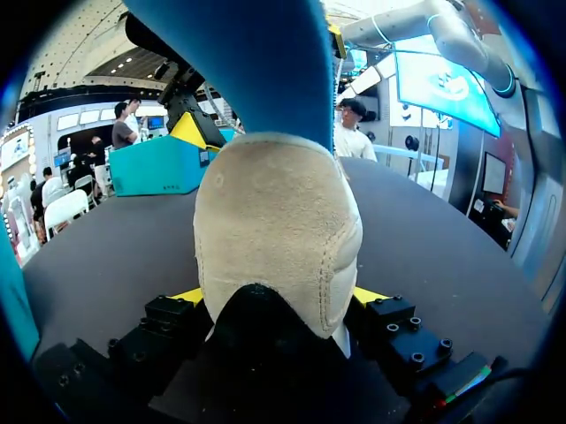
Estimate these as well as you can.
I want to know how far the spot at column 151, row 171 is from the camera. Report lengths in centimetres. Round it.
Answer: 36 cm
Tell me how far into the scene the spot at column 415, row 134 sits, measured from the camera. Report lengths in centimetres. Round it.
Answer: 301 cm
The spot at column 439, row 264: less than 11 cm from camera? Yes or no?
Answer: No
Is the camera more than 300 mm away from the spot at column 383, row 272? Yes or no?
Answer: No
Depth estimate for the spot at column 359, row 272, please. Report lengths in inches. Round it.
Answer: 6 in
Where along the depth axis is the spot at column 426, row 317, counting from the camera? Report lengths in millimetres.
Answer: 103 mm
